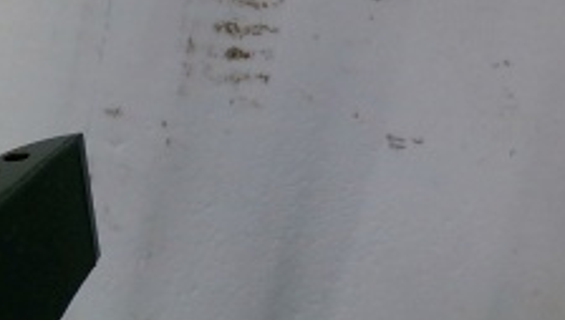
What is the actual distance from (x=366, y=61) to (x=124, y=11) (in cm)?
11.1

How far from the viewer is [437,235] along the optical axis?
24.1 cm

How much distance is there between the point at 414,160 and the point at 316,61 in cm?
6.2

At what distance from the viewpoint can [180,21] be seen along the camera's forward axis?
24.5 cm

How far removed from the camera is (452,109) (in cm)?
24.0

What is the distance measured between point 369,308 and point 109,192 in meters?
0.126

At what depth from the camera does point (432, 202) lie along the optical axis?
0.241 meters

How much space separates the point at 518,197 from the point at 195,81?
6.01 inches

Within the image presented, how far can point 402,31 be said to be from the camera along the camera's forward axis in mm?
241

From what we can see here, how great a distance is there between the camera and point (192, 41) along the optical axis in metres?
0.245

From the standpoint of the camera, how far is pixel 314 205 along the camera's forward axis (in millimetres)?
244

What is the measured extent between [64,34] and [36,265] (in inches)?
7.54

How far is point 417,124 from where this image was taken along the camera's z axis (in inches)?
9.50

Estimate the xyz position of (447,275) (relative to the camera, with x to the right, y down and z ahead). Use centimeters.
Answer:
(7.3, 5.1, 24.1)

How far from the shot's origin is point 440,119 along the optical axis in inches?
9.48

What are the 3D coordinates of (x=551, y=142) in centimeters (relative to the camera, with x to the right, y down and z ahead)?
(12.0, -0.8, 23.9)

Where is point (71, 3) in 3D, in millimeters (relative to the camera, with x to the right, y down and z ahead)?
(-94, -71, 248)

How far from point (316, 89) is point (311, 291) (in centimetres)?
8.9
